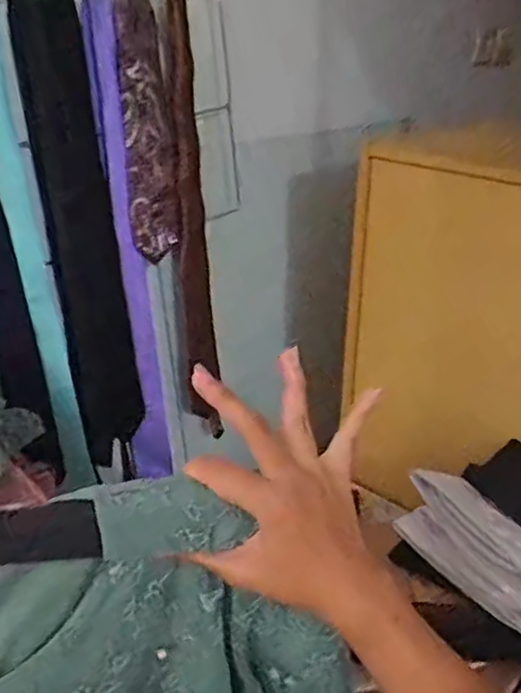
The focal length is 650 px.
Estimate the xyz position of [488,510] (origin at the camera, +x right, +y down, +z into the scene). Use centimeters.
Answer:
(30.3, 21.9, 83.9)

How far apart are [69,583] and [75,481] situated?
72.0cm

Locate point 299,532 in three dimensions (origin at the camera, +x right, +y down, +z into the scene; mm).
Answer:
(21, 100, 343)

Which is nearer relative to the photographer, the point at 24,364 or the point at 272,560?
the point at 272,560

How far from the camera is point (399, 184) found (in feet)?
3.120

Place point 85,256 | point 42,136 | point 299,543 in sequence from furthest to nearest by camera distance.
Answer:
1. point 85,256
2. point 42,136
3. point 299,543

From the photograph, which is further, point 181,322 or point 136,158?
point 181,322

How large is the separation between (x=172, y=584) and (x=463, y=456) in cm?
85.1

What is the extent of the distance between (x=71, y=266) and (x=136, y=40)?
30.6cm

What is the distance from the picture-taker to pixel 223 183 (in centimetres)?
110.2

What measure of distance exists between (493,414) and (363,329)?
0.853 feet

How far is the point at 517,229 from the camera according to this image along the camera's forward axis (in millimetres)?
800

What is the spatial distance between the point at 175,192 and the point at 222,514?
0.733 meters

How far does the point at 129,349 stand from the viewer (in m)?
1.051

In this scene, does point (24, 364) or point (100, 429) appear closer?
point (24, 364)

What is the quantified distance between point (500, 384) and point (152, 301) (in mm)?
562

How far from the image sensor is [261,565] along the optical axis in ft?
1.127

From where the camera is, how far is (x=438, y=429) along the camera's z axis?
1.129m

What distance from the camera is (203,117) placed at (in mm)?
1049

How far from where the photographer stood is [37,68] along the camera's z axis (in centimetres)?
83.4

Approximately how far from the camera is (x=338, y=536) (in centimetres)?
35.0

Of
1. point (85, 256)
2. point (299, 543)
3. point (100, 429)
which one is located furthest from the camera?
point (100, 429)

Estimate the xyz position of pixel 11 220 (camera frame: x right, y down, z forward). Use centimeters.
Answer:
(-31.4, -15.8, 86.4)
